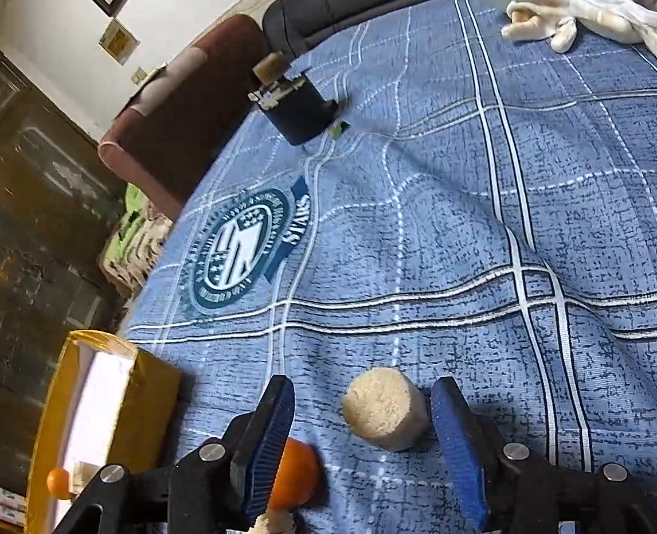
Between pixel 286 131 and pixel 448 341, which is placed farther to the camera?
pixel 286 131

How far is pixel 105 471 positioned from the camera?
2.44 inches

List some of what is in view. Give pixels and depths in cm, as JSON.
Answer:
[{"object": "desk", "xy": [579, 244], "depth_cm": 13.0}, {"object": "pale fruit chunk", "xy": [386, 416], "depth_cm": 11.4}]

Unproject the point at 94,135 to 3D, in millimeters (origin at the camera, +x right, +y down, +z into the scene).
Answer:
(-2166, -1240, 2561)

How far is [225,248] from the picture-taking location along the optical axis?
30.8 cm

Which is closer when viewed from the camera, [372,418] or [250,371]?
[372,418]

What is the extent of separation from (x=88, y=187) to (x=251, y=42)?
2121mm

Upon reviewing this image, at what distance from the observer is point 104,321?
8.584ft

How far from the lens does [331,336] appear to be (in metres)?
0.18

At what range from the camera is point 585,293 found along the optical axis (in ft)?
0.39

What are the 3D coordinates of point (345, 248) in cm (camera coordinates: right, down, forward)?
(1.0, -1.1, 21.5)

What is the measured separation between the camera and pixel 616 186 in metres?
0.12

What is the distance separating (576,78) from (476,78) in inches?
3.35

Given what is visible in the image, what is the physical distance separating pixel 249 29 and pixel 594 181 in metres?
1.81

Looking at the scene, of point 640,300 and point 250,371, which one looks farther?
point 250,371

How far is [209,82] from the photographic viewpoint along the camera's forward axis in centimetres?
128.3

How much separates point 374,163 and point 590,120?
0.15 metres

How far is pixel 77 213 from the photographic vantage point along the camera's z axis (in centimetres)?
249.1
